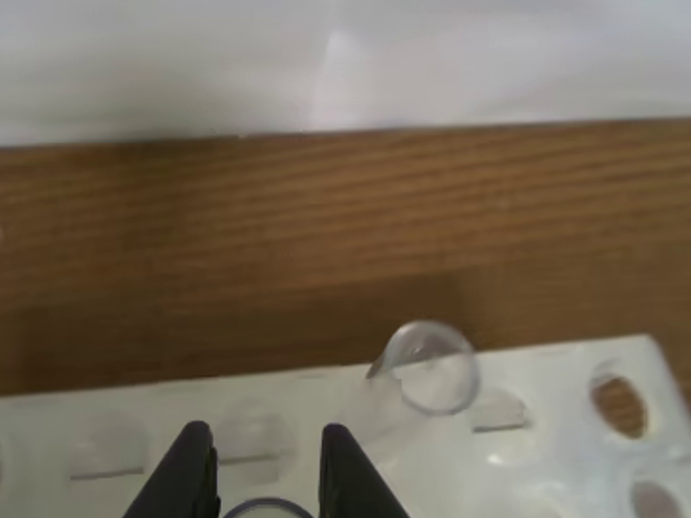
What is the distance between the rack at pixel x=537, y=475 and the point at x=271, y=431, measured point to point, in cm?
roughly 6.2 centimeters
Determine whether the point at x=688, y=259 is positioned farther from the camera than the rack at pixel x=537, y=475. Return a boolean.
True
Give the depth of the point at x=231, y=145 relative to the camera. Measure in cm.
28.9 centimeters from the camera.
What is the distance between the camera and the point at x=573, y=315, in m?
Looks like 0.277 meters.
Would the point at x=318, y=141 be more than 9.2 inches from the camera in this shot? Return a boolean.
True
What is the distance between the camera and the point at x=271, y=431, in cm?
Roughly 13.7 centimeters from the viewpoint.
